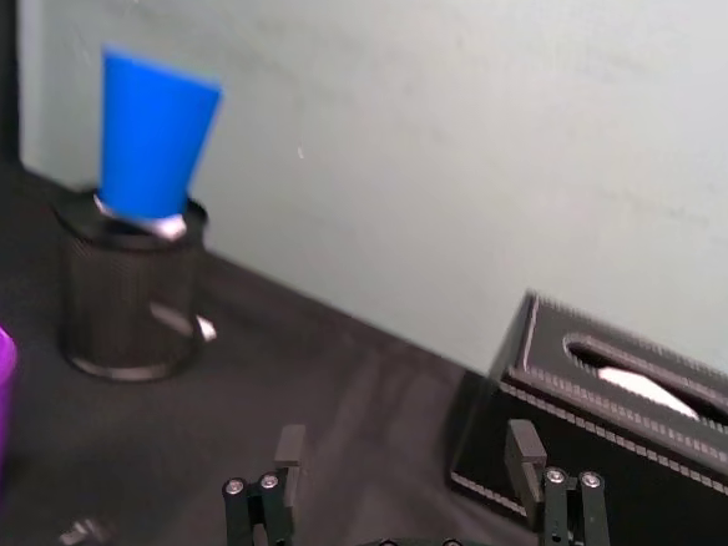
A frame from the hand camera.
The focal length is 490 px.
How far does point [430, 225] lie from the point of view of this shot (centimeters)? 71.0 centimeters.
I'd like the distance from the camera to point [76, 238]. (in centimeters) 26.5 centimeters.
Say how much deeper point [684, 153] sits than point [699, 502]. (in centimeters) 32.5 centimeters.
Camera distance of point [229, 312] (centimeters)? 40.3 centimeters.
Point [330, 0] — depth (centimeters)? 65.4 centimeters.
